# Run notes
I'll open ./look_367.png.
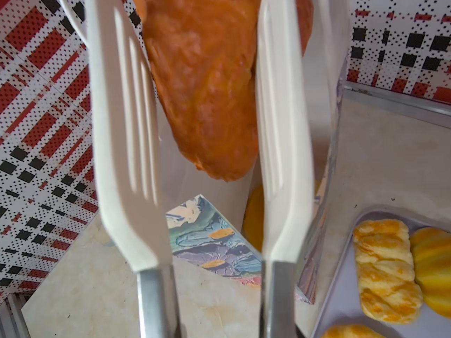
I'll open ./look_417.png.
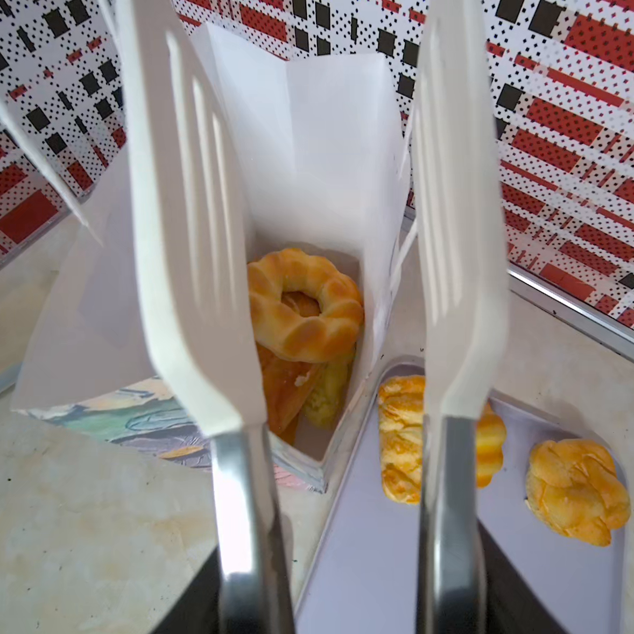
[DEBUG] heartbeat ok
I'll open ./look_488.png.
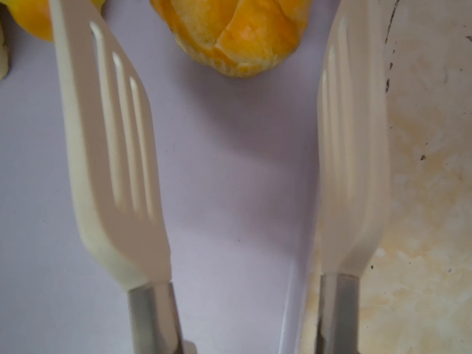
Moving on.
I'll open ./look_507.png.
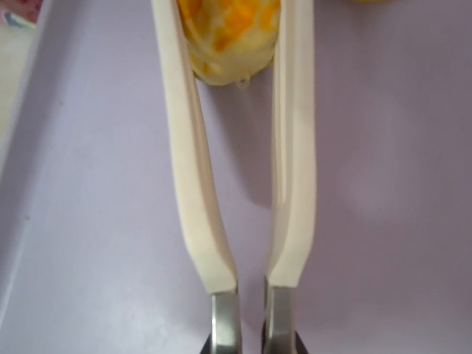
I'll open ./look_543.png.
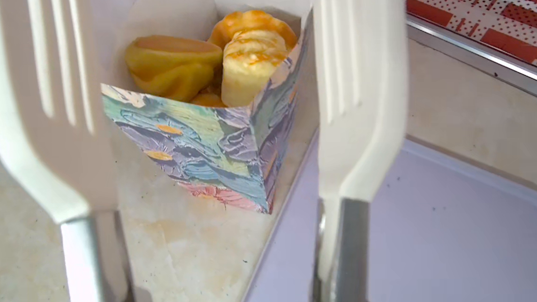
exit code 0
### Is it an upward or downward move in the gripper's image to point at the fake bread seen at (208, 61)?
Up.

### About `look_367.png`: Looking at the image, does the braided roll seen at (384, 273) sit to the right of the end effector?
Yes.

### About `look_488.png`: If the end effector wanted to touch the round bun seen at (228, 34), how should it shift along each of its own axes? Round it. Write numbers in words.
Left by one centimetre / up by eleven centimetres / forward by seven centimetres.

